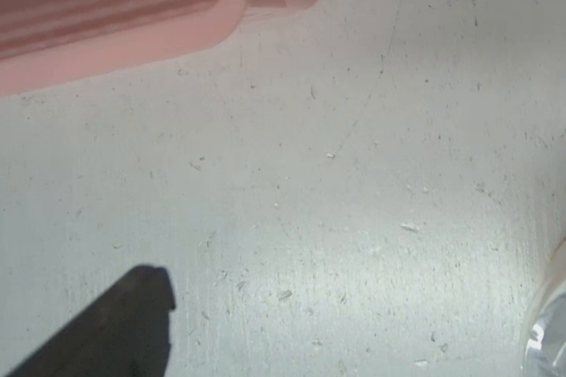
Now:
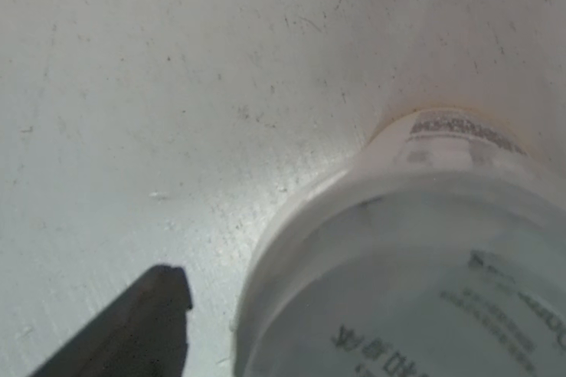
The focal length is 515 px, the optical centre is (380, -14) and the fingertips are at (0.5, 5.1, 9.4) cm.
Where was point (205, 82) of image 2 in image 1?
[460, 159]
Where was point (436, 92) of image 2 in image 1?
out of view
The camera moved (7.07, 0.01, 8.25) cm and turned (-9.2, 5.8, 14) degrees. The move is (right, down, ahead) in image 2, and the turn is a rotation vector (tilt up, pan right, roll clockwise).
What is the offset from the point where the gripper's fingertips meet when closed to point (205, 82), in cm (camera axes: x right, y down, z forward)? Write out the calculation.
In image 1: (460, 159)
Lens distortion: small
With the camera's turn undone = (460, 159) rotated by (9.2, -5.8, -14) degrees = (433, 53)
Shift in x = 433 - 205 = 228 px
Pixels from centre = 433 - 380 = 53 px
Depth = (focal length * move right - pixels from centre * move ahead) / shift = (515 * 7.07 - 53 * 8.25) / 228 = (3641.05 - 437.25) / 228 = 3203.8 / 228 = 14.1 cm
Right of the camera = (x - centre x) * depth / focal length = (205 - 380) * 14.1 / 515 = -4.8 cm
Down from the camera = (y - centre y) * depth / focal length = (82 - (-14)) * 14.1 / 515 = 2.6 cm
Offset = (right, down, depth) - fingertips = (-4.8, 2.6, 14.1) - (0.5, 5.1, 9.4) = (-5.3, -2.5, 4.7) cm
If I closed now, would that point be between the fingertips? no
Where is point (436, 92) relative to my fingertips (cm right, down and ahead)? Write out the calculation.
In image 1: out of view, so can't triangulate
Estimated depth: about 13.7 cm
Right of the camera: about 1.5 cm
Down from the camera: about 2.6 cm
Offset = (right, down, depth) - fingertips = (1.5, 2.6, 13.7) - (0.5, 5.1, 9.4) = (1.0, -2.5, 4.3) cm
If I closed now, would that point be between the fingertips? no
